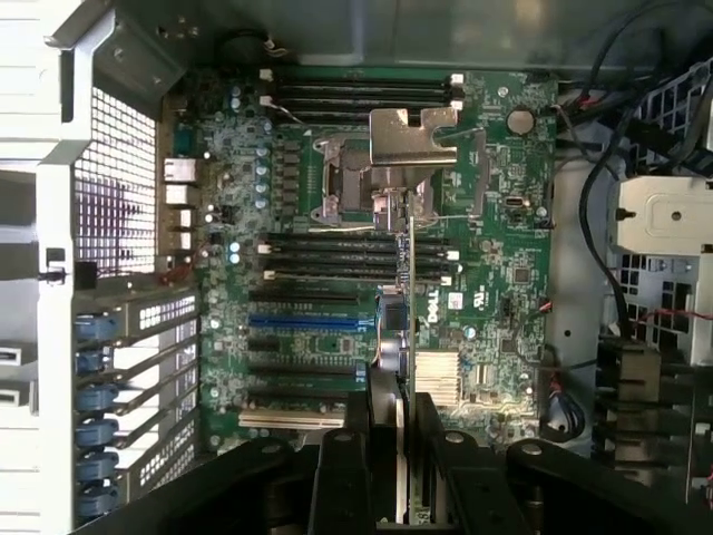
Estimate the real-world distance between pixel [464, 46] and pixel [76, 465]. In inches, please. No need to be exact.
14 in
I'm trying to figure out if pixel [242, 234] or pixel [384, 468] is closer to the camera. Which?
pixel [384, 468]
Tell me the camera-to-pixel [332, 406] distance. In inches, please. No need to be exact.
14 in
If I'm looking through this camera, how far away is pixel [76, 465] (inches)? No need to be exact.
9 in
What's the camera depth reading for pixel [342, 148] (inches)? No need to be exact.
14 in
